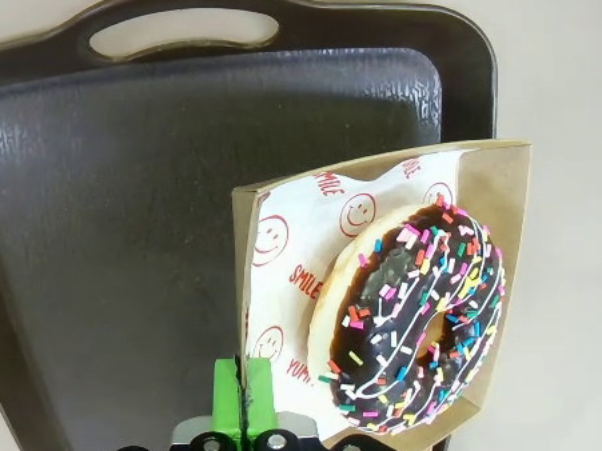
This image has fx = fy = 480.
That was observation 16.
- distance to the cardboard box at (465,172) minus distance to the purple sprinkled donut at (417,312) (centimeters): 2.8
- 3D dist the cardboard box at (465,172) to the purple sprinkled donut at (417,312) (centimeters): 6.6
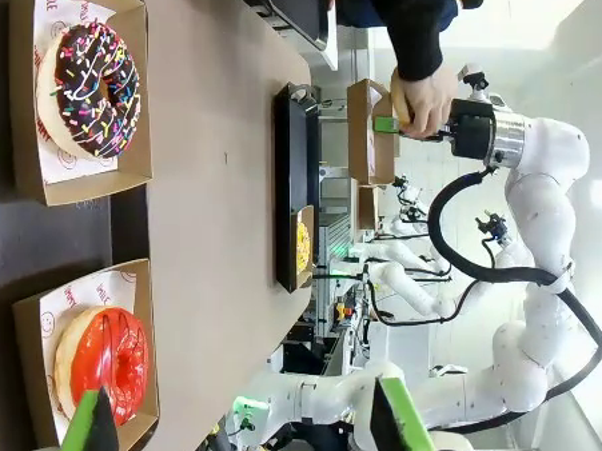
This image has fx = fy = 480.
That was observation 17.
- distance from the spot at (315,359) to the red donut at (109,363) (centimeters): 263.5
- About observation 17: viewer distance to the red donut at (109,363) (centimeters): 30.6
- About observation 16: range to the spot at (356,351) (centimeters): 15.6
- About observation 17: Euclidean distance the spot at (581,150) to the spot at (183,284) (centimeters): 63.7
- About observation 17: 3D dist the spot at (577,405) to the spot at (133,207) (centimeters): 337.3
